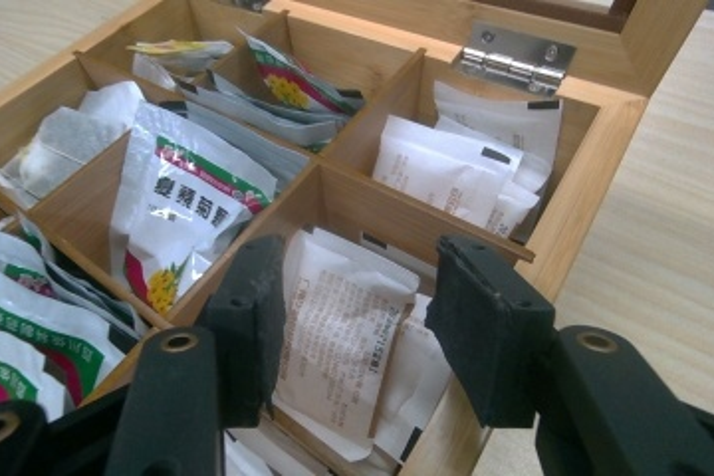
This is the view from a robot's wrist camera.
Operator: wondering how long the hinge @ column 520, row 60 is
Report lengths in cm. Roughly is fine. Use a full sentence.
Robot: In real life, the hinge @ column 520, row 60 is about 4 centimetres long.
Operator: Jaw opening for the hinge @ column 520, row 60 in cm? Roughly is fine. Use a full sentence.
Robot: To grasp the hinge @ column 520, row 60, the gripper must open about 2 centimetres.
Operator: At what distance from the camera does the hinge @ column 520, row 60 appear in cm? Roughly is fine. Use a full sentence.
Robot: From where the picture was taken, the hinge @ column 520, row 60 is about 16 centimetres away.
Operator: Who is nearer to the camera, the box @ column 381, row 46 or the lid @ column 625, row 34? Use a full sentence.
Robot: Of the lid @ column 625, row 34 and the box @ column 381, row 46, the one nearer the lens is the lid.
